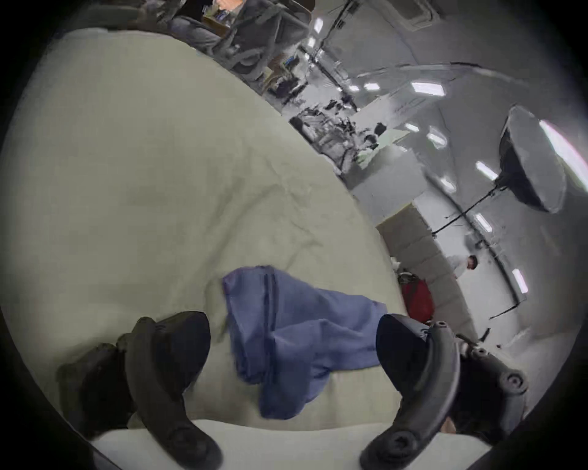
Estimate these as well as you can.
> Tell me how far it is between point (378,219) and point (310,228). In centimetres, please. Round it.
about 382 centimetres
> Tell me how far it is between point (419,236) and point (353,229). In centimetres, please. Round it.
about 87 centimetres
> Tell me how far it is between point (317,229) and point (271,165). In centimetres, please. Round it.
about 13 centimetres
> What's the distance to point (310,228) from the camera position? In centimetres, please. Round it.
about 26 centimetres
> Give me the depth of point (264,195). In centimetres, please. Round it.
about 21 centimetres
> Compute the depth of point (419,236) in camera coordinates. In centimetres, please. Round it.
about 104 centimetres
